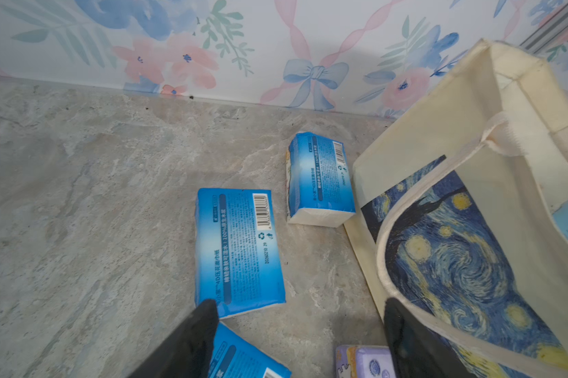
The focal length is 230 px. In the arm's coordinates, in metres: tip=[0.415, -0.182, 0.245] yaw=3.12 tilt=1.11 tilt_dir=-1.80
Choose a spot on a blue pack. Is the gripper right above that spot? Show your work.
Blue pack: pixel (239, 277)
Spot straight below the gripper: (228, 330)
Offset right in the image ≈ -0.005 m (measured in the arm's xy plane; from this camera angle, the point appears right of the landing spot)
Offset up in the image ≈ 0.041 m
Image right, in the arm's axes = (cos(yaw), sin(yaw)) = (cos(3.12), sin(3.12)) = (-1.000, 0.022)
Image up, in the arm's axes = (-sin(yaw), cos(yaw)) = (-0.022, -1.000)
Move = offset right × image right + offset up × image up = -0.005 × (-1.000, 0.022) + 0.041 × (-0.022, -1.000) = (0.004, -0.041) m
Goal = tip + move = (0.415, -0.182) + (0.004, -0.041) = (0.419, -0.223) m
Length of the move = √(0.004² + (-0.041)²) = 0.041 m
Lined up (within 0.02 m)? 0.041 ≥ 0.02, so no
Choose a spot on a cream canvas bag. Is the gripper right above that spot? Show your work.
Cream canvas bag: pixel (501, 287)
Spot straight below the gripper: (228, 330)
Offset right in the image ≈ 0.238 m
Offset up in the image ≈ 0.031 m
Image right, in the arm's axes = (cos(yaw), sin(yaw)) = (cos(3.12), sin(3.12)) = (-1.000, 0.022)
Image up, in the arm's axes = (-sin(yaw), cos(yaw)) = (-0.022, -1.000)
Move = offset right × image right + offset up × image up = 0.238 × (-1.000, 0.022) + 0.031 × (-0.022, -1.000) = (-0.239, -0.026) m
Goal = tip + move = (0.415, -0.182) + (-0.239, -0.026) = (0.176, -0.208) m
Length of the move = √((-0.239)² + (-0.026)²) = 0.240 m
Lined up (within 0.02 m)? 0.240 ≥ 0.02, so no
